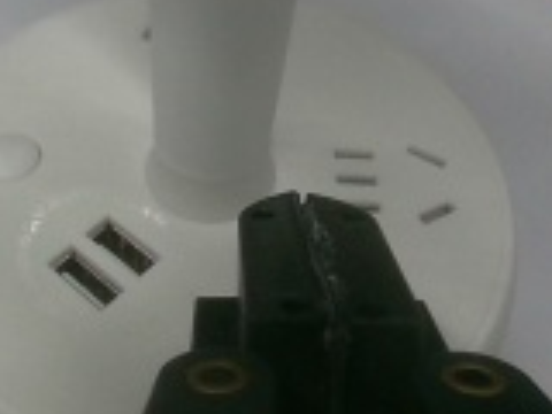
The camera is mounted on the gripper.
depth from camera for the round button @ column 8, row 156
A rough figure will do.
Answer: 5 in
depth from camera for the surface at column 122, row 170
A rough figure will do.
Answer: 5 in
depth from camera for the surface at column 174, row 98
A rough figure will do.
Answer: 5 in
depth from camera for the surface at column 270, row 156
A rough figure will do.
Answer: 5 in
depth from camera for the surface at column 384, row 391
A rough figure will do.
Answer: 3 in
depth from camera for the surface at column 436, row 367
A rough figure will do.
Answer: 3 in
